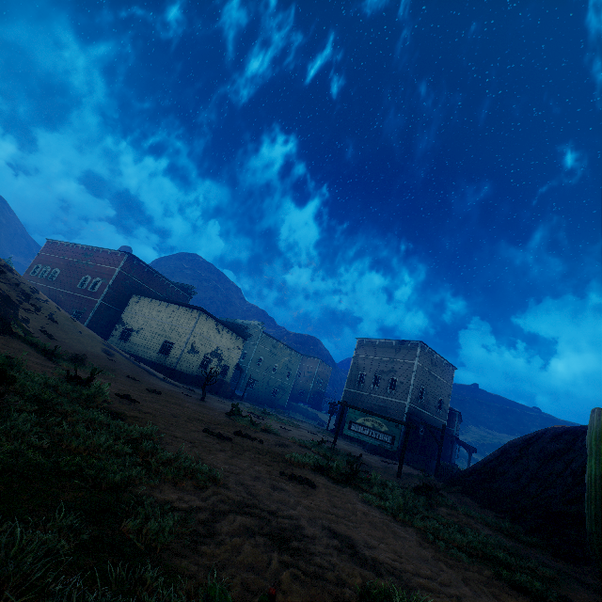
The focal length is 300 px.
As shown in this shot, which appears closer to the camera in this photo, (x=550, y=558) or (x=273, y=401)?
(x=550, y=558)

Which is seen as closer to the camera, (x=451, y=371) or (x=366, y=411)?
(x=366, y=411)

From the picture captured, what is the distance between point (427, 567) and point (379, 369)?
2942 centimetres

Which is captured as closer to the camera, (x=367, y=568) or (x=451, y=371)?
(x=367, y=568)

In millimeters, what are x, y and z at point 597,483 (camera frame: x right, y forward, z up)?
(5134, 5207, -3165)

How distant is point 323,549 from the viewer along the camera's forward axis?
315 centimetres

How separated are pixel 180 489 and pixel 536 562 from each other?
635 cm

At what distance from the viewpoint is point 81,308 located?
3294 centimetres

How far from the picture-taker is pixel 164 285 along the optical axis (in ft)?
131

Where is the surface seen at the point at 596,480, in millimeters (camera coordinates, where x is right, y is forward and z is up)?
(5148, 5238, -3118)

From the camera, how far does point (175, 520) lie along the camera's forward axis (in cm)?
259

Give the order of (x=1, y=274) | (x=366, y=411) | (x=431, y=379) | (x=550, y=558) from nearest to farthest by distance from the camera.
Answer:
(x=550, y=558), (x=366, y=411), (x=1, y=274), (x=431, y=379)

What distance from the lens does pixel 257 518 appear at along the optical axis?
11.1 ft

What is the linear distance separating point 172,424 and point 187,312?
2548cm

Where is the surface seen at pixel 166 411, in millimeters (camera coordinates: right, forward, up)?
(-3868, 8625, -3167)

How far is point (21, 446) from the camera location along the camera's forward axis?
2.78 m

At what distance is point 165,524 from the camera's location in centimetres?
244

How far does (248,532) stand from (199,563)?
2.97ft

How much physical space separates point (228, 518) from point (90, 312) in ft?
119

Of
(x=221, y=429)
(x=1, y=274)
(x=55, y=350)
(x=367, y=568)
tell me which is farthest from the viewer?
(x=1, y=274)

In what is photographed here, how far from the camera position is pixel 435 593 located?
10.3 feet

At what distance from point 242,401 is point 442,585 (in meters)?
37.2

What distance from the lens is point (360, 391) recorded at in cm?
3250
